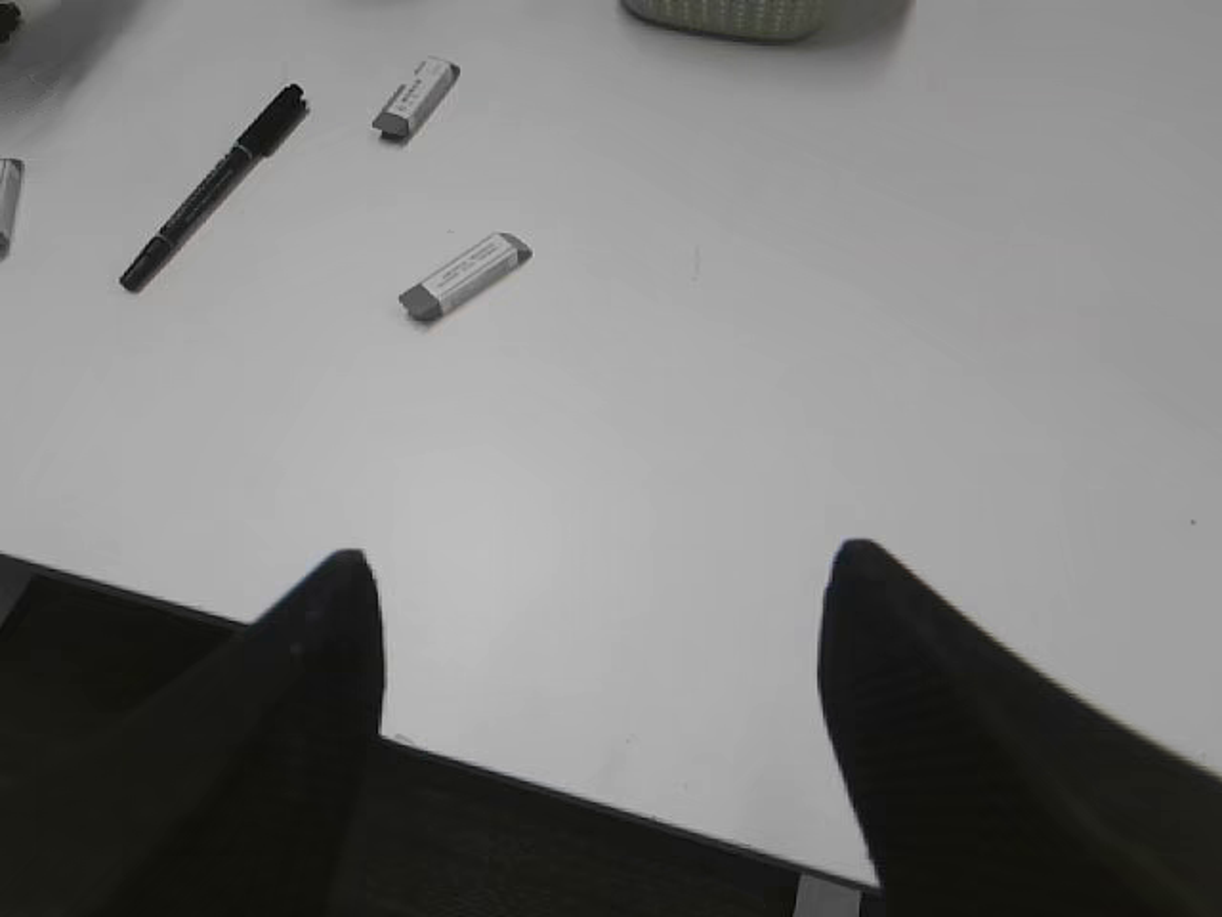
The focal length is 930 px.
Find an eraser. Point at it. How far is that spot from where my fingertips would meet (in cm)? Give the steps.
Where the fingertips would meet: pixel (606, 620), depth ≈ 12.1 cm
Eraser: pixel (482, 266), depth ≈ 41.7 cm
Forward = object depth - fingertip depth = 41.7 - 12.1 = 29.6 cm
Right of the fingertips ≈ -5.8 cm
Down from the fingertips ≈ -9.5 cm
Distance = sqrt(forward^2 + right^2 + down^2) = sqrt(29.6^2 + (-5.8)^2 + (-9.5)^2) = 31.6 cm
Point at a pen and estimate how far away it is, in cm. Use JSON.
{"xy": [287, 109], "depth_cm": 47.2}
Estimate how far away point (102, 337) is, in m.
0.412
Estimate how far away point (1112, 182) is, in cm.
45.0
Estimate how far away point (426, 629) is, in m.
0.341
